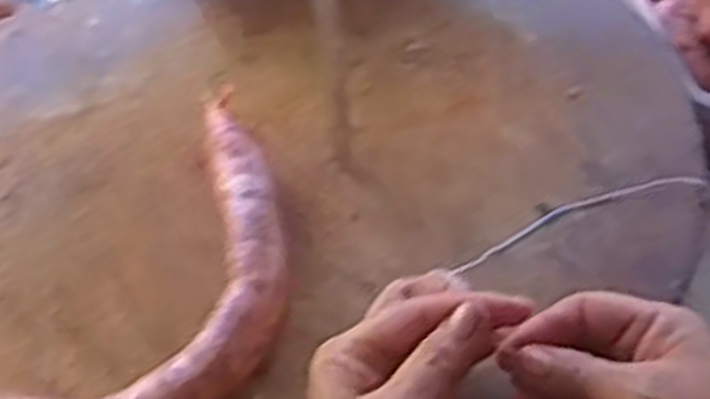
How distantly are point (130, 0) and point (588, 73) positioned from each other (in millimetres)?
275

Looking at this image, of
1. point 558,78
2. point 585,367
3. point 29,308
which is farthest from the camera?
point 558,78

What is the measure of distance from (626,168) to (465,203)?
0.088m

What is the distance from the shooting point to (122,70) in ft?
2.009

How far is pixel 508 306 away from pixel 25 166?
0.291 m

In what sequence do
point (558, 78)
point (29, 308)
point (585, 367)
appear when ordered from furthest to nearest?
point (558, 78), point (29, 308), point (585, 367)

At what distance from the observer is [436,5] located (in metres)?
0.621

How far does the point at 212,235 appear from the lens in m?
0.533

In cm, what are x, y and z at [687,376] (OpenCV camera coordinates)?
(13.3, 7.1, 40.3)

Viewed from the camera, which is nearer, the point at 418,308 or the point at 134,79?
the point at 418,308

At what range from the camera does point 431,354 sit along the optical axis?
0.412 m

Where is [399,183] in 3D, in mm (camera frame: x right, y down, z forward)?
(25, -9, 558)

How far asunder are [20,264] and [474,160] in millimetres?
241

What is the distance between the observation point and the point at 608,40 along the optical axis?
1.973 ft

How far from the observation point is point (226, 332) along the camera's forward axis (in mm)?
474

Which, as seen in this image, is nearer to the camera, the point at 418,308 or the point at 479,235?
the point at 418,308

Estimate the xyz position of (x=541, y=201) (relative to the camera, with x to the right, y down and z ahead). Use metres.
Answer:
(0.098, 0.001, 0.539)

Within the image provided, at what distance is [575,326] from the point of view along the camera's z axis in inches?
17.43

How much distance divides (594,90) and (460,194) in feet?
0.332

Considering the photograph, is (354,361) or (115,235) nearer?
(354,361)

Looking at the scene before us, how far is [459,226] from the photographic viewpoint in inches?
21.13

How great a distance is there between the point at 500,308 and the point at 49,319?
232 millimetres

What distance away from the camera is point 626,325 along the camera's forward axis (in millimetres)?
432
